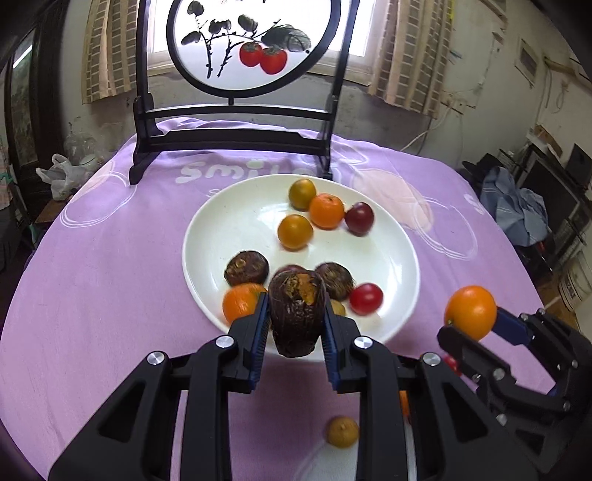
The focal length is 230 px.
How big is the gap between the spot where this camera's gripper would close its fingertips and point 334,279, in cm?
8.4

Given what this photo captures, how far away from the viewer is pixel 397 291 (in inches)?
8.73

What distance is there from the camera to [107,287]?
18.4cm

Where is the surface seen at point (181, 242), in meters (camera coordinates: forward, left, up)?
(0.243, 0.130, 0.002)

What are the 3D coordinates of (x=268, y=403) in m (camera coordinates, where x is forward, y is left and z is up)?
(0.149, 0.019, -0.127)

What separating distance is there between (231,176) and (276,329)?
29.7 centimetres

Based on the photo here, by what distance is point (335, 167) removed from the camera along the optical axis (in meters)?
0.418

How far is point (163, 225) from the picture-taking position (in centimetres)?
25.6

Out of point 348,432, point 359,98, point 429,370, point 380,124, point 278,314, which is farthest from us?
point 380,124

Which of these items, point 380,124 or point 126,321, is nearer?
point 126,321

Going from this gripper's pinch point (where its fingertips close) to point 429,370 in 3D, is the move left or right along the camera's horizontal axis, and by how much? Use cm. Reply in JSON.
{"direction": "right", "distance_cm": 4.6}

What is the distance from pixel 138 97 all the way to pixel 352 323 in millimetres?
443

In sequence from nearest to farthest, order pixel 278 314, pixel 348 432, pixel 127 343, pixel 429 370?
pixel 429 370 → pixel 278 314 → pixel 348 432 → pixel 127 343

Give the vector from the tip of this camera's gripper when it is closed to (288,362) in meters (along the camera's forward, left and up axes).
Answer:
(0.045, 0.003, -0.066)

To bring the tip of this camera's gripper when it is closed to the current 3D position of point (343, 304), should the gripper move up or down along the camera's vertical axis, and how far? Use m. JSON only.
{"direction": "down", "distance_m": 0.023}

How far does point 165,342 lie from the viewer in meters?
0.167

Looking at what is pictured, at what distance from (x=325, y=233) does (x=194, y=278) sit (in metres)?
0.165

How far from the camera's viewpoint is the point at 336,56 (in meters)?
0.705

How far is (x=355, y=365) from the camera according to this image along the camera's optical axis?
0.070 metres

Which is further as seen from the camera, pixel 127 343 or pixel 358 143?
pixel 358 143

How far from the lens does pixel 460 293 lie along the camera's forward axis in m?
0.110

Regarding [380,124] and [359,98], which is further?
[380,124]

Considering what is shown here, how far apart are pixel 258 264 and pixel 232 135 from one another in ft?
0.894

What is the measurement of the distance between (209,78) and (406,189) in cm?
40.3

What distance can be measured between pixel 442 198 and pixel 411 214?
5.09 inches

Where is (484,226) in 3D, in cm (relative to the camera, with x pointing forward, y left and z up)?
(35.2, -40.2, 3.6)

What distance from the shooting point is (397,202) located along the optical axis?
353 mm
